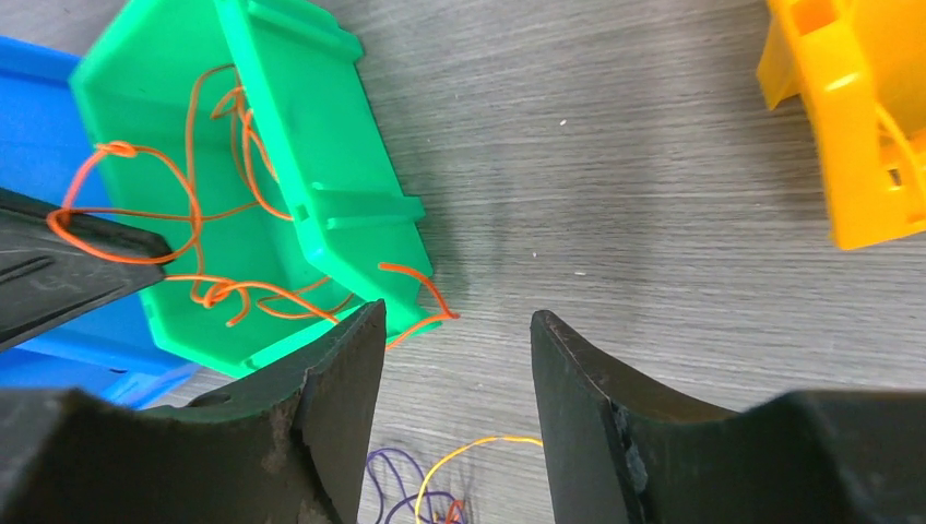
Q: Which side of the frame should the arm head for if it wants to touch the green plastic bin at (168,38): right or left?
[a] right
[b] left
A: [b] left
Q: Suppose you trimmed away the left half of the picture. Would most of the orange bin at (843,57) remain?
[a] no
[b] yes
A: [b] yes
